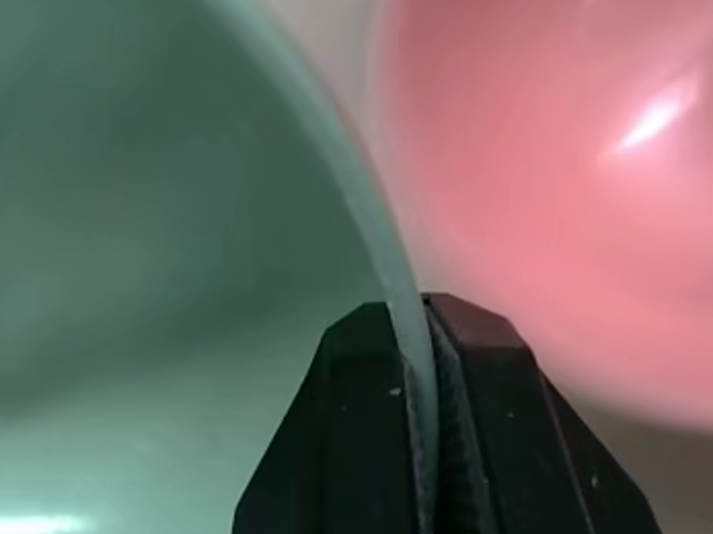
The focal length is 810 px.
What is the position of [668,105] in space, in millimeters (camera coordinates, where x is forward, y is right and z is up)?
(179, 69, 35)

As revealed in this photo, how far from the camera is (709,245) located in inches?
6.69

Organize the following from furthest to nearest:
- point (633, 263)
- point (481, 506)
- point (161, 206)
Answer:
point (633, 263) > point (161, 206) > point (481, 506)

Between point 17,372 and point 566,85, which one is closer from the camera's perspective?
point 17,372

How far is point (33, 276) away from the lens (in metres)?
0.13

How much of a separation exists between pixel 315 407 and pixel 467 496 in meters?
0.01

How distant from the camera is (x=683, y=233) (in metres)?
0.17

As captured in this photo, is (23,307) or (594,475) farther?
(23,307)

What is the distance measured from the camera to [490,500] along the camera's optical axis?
64 mm

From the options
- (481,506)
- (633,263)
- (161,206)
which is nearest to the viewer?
(481,506)

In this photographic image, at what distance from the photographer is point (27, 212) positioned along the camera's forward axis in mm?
120

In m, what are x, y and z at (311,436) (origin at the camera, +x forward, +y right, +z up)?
(0.070, -0.004, -0.015)

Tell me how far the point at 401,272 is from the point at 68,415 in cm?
8.0

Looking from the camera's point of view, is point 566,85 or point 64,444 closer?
point 64,444

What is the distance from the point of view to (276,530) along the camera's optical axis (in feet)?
0.21

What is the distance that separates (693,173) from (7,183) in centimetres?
13.6

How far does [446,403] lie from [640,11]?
14.2 cm

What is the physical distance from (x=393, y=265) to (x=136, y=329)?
0.06m

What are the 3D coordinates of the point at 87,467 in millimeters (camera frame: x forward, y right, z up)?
(134, -45, -34)

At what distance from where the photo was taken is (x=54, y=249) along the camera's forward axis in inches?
4.84

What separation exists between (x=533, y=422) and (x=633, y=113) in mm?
131

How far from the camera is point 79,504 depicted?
134 millimetres

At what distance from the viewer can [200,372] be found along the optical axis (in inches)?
4.78
